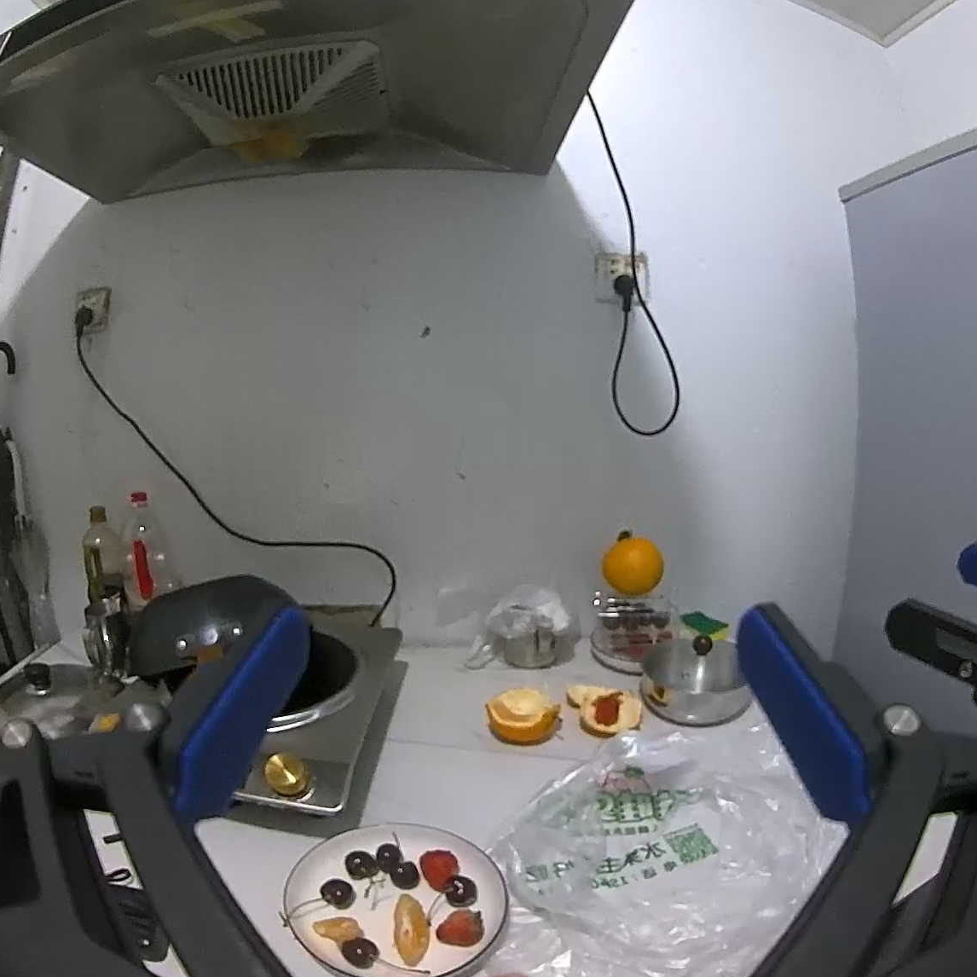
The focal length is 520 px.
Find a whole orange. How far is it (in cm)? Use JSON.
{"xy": [632, 566], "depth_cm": 74.8}
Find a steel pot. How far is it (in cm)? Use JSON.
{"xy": [693, 682], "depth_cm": 60.9}
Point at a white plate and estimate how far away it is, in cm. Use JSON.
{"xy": [324, 863], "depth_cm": 33.9}
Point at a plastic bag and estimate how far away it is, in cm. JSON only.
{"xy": [656, 870], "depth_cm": 36.0}
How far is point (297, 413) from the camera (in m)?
0.810
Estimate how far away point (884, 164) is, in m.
0.915
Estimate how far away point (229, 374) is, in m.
0.787
